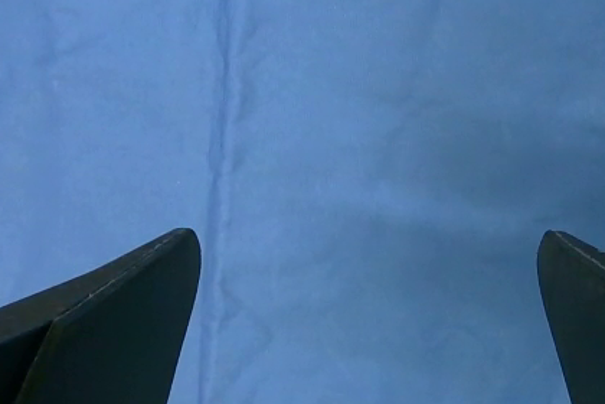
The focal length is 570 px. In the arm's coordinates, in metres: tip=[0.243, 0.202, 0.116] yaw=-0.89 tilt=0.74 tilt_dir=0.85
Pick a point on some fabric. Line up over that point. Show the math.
Fabric: at (369, 52)
Going straight down, the gripper lands at: (398, 169)
Error right in the picture ~ -0.013 m
Error up in the picture ~ 0.052 m
Picture right, in the arm's axes = (cos(yaw), sin(yaw)) = (cos(-0.89), sin(-0.89)) = (0.629, -0.777)
Picture up, in the arm's axes = (-sin(yaw), cos(yaw)) = (0.777, 0.629)
Move = error right * picture right + error up * picture up = -0.013 * (0.629, -0.777) + 0.052 * (0.777, 0.629) = (0.032, 0.043) m
New position = tip + move = (0.243, 0.202) + (0.032, 0.043) = (0.275, 0.245) m
Length of the move = sqrt(0.032**2 + 0.043**2) = 0.054 m
Lined up to begin with (within 0.02 m)? 0.054 >= 0.02, so no
